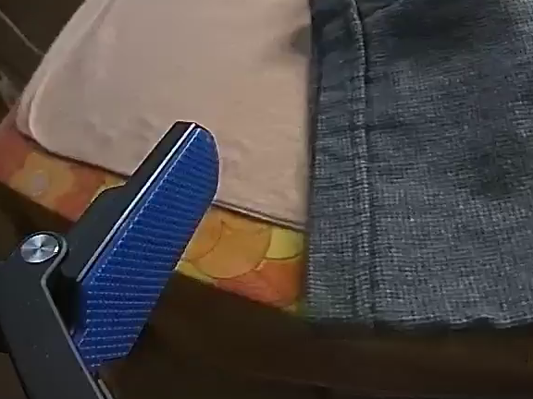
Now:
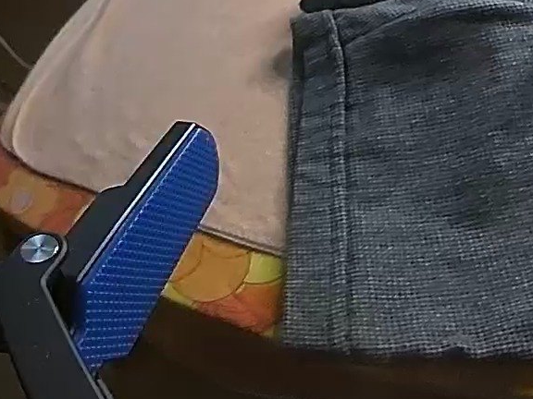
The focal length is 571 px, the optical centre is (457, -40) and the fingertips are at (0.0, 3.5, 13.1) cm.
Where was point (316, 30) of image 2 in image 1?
[335, 5]
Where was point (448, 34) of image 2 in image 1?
[467, 7]
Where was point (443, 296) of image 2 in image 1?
[466, 268]
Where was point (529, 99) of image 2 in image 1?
out of view
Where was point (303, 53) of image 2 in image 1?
[322, 28]
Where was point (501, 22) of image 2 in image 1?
out of view
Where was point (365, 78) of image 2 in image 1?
[384, 52]
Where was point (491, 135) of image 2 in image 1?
[512, 106]
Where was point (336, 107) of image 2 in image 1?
[356, 81]
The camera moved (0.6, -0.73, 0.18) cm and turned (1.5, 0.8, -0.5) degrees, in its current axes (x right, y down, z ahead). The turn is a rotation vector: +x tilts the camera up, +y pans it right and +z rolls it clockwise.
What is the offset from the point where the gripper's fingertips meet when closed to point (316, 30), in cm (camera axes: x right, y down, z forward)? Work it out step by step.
Same point in image 1: (335, 5)
Lens distortion: too large to triangulate
Estimated depth ≈ 35.9 cm
Right of the camera ≈ -9.1 cm
Down from the camera ≈ 4.6 cm
Offset = (right, down, depth) - fingertips = (-9.1, 4.6, 35.9) - (0.0, 3.5, 13.1) = (-9.1, 1.1, 22.8) cm
Between the fingers? no
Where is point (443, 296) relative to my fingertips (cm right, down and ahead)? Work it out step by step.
Same point in image 1: (466, 268)
Lens distortion: too large to triangulate
Estimated depth ≈ 23.4 cm
Right of the camera ≈ -0.7 cm
Down from the camera ≈ 15.8 cm
Offset = (right, down, depth) - fingertips = (-0.7, 15.8, 23.4) - (0.0, 3.5, 13.1) = (-0.7, 12.3, 10.3) cm
Between the fingers? no
